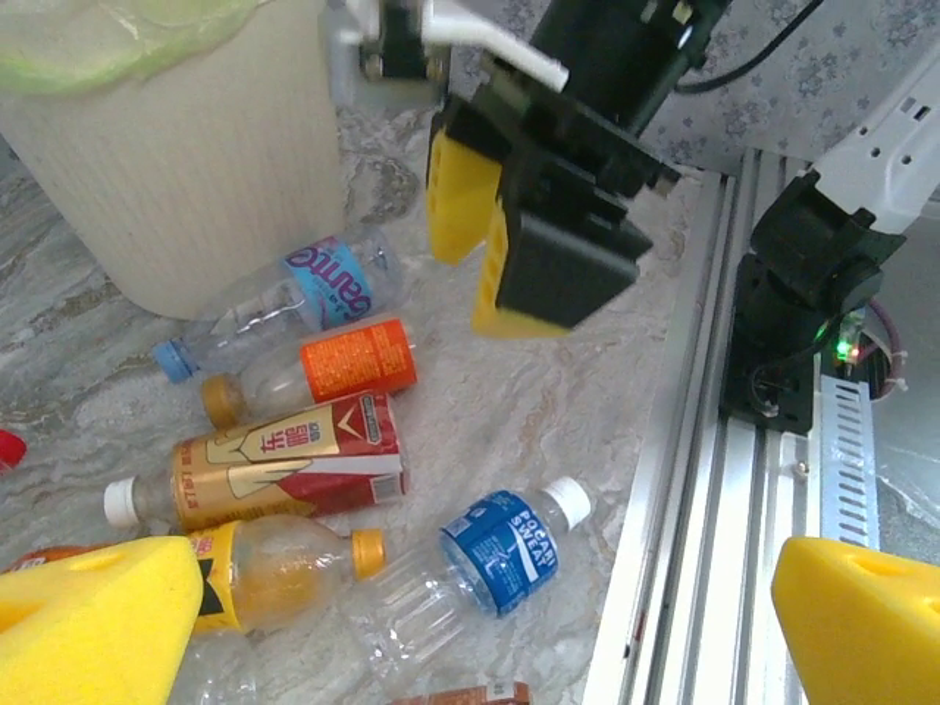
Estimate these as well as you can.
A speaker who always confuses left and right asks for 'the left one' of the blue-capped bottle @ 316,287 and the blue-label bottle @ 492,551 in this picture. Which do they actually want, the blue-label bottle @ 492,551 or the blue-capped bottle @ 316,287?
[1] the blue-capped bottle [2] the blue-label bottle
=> 2
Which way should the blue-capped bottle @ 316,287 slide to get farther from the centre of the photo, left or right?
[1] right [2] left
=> 2
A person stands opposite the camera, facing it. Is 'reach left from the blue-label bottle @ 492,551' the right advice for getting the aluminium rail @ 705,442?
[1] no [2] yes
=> 2
